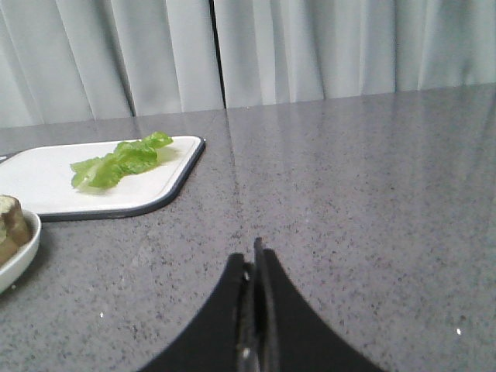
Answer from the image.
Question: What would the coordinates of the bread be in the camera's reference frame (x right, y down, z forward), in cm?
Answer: (-20.9, 5.0, 34.7)

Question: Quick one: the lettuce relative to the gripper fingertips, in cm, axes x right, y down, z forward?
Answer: (-14.4, -5.8, 37.8)

